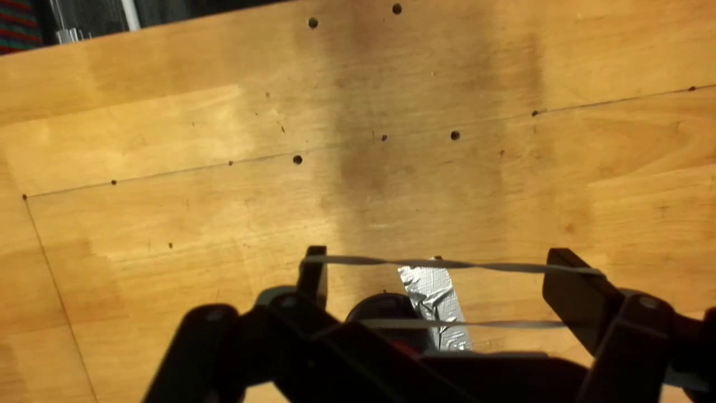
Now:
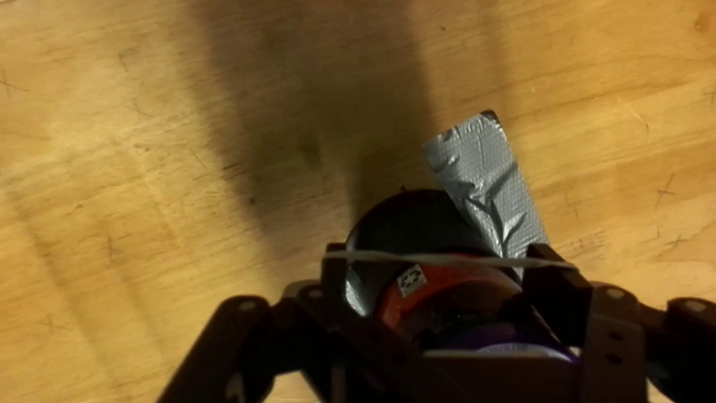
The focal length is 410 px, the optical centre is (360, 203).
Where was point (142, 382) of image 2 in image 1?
hidden
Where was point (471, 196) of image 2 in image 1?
[423, 302]
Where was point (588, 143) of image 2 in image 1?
[498, 284]
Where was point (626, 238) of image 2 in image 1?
[520, 344]
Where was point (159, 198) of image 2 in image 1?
[249, 273]
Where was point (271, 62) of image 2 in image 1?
[322, 214]
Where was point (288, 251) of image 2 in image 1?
hidden
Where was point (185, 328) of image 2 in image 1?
hidden
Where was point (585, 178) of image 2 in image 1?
[495, 304]
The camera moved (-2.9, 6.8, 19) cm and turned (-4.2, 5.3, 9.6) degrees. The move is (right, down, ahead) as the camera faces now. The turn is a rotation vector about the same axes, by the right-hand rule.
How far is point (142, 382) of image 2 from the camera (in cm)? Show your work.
In image 1: hidden, so can't triangulate
Estimated depth ≈ 27.5 cm
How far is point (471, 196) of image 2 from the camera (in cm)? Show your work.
In image 1: (423, 302)
Lens distortion: small
Corrected for the turn = (423, 302) rotated by (4.2, -5.3, -9.6) degrees = (397, 261)
Shift in x = 397 − 471 = -74 px
Pixels from centre = 397 − 360 = 37 px
Depth = (focal length × move right − pixels from centre × move ahead) ÷ shift = (410 × (-2.9) − 37 × 19) ÷ (-74) = (-1189 − 703) ÷ (-74) = -1892 ÷ (-74) = 25.6 cm
